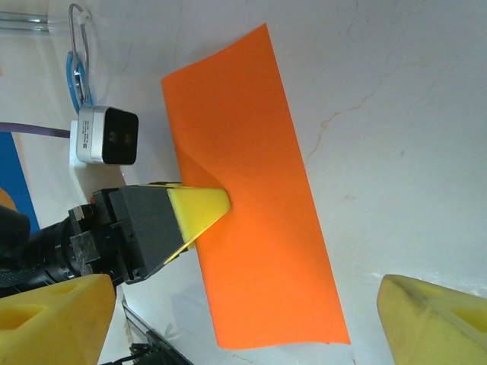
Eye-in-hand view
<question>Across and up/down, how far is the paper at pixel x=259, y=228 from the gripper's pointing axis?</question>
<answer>Right: 1.0 cm and down: 5.3 cm</answer>
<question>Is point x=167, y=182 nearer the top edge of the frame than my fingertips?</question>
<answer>Yes</answer>
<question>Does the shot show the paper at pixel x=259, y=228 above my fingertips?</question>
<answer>Yes</answer>
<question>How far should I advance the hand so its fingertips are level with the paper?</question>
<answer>Roughly 10.7 cm</answer>
